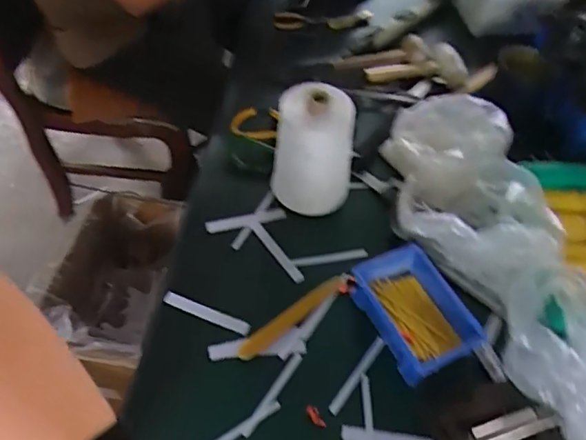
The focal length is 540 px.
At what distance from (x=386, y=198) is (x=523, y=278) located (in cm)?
24.7

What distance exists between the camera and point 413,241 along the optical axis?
0.684m

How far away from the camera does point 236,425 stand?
57.8 centimetres

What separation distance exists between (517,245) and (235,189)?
382 mm

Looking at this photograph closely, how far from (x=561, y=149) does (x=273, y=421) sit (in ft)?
1.910

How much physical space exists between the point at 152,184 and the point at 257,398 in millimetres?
929

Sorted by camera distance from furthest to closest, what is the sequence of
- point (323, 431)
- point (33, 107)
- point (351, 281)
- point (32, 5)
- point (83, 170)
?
point (83, 170) → point (33, 107) → point (32, 5) → point (351, 281) → point (323, 431)

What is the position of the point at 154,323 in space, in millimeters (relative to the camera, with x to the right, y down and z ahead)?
(-169, 125, 653)

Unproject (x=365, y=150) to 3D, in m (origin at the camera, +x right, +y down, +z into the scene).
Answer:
(0.110, -0.107, 0.818)

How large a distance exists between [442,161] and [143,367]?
0.466 metres

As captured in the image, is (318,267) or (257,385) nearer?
(257,385)

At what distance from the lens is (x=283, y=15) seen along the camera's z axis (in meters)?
0.919

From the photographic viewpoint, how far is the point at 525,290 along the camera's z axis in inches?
22.85

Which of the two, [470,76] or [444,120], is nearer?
[444,120]

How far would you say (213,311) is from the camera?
2.176 feet

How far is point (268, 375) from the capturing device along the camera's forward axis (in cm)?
61.9

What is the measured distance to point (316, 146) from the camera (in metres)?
0.634

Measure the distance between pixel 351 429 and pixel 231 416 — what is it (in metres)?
0.132

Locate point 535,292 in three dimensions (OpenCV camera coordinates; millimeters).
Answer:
(259, 77, 574)

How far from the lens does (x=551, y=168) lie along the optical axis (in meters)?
0.736

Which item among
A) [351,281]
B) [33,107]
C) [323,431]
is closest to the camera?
[323,431]

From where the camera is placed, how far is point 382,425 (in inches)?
23.19

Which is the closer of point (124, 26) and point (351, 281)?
point (351, 281)
